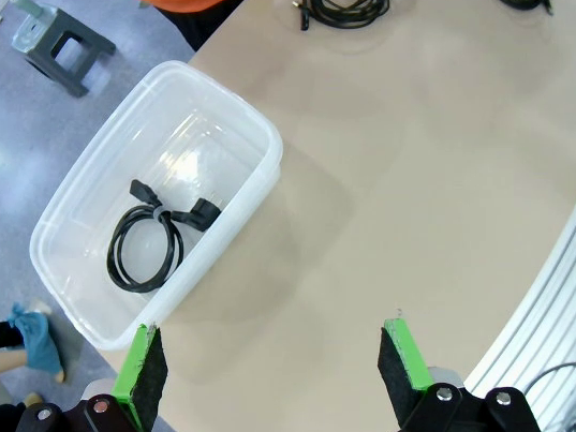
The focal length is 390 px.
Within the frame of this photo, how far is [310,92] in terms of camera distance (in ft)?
1.746

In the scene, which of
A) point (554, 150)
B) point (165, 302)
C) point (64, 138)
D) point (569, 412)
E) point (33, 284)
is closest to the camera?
point (165, 302)

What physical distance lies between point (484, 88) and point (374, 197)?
233mm

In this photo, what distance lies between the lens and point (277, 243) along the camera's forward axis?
0.503 m

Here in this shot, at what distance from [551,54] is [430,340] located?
0.477 m

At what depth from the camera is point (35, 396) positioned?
147.6cm

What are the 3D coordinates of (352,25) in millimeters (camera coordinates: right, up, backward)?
(98, 287, -534)

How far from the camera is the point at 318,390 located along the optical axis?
1.507 ft

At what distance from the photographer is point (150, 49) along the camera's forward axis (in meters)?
1.679

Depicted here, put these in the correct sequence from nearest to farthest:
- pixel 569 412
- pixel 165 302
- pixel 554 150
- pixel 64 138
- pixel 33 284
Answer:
pixel 165 302
pixel 554 150
pixel 569 412
pixel 33 284
pixel 64 138

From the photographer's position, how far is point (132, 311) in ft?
1.679

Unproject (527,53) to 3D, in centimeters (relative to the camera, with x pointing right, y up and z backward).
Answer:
(37.0, 25.3, -48.4)

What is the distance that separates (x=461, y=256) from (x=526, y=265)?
0.093m

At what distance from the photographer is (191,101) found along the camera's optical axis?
0.517 m

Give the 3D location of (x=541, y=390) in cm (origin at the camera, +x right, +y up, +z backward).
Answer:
(44.2, -29.5, -52.3)

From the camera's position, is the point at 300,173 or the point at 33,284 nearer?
the point at 300,173

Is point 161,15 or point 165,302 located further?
point 161,15

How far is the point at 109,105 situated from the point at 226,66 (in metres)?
1.363

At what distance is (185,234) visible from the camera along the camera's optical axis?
0.520 metres

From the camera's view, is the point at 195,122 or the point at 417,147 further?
the point at 195,122

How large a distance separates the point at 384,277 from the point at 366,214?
0.268 feet

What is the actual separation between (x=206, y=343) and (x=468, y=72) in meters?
0.530

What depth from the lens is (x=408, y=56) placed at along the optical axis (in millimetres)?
517
